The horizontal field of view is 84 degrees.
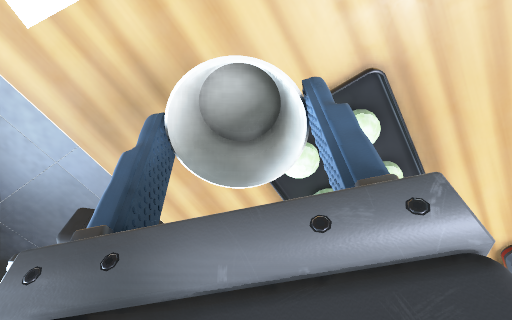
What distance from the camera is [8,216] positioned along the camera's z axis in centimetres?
160.2

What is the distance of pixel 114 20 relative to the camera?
290 millimetres

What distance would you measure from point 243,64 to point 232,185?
0.069m

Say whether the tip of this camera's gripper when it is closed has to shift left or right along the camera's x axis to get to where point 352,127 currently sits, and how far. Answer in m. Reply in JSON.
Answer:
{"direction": "right", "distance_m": 0.046}

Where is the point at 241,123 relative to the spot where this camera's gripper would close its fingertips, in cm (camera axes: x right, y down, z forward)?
(0.1, 0.2, 2.9)

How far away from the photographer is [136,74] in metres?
0.319

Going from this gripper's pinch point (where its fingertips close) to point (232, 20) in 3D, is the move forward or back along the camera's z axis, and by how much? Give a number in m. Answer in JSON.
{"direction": "forward", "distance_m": 0.140}

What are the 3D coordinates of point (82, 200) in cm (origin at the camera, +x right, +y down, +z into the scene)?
(-94.0, 21.9, 155.0)

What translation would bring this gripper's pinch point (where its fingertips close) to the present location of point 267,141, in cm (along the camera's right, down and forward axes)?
(1.8, 1.4, 2.7)

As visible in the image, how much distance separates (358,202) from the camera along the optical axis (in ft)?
0.213

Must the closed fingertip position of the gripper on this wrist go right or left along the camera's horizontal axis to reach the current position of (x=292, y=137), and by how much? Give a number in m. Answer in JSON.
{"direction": "right", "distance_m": 0.031}

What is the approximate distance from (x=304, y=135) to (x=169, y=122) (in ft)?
0.221

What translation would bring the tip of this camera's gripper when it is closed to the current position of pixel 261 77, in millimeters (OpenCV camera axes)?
(14, -23, 15)

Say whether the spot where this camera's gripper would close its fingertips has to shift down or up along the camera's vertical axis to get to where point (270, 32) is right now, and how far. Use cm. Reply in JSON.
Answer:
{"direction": "up", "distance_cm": 10.7}

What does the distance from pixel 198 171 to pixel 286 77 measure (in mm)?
68

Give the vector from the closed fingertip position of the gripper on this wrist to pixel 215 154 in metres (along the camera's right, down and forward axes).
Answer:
(-0.014, 0.022, 0.020)

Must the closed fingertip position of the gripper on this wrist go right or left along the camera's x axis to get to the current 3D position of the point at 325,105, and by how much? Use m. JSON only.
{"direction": "right", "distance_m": 0.039}

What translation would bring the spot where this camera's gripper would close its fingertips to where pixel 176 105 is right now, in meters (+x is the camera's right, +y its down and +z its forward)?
(-0.029, -0.001, -0.012)

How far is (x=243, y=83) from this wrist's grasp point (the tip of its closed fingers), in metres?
0.026

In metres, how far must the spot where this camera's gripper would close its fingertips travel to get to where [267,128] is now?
0.037
